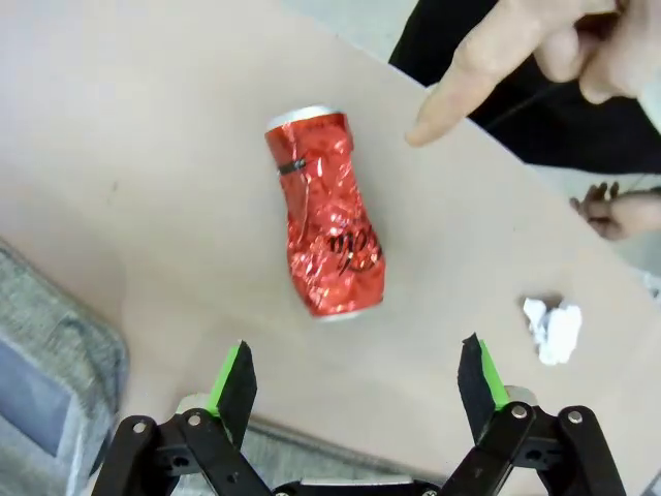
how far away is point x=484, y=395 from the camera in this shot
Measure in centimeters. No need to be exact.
11
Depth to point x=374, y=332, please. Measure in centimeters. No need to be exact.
28
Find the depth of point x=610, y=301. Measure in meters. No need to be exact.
0.30
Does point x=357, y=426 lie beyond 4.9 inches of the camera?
Yes.
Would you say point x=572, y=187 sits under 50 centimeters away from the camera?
No.
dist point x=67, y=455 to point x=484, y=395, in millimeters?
383
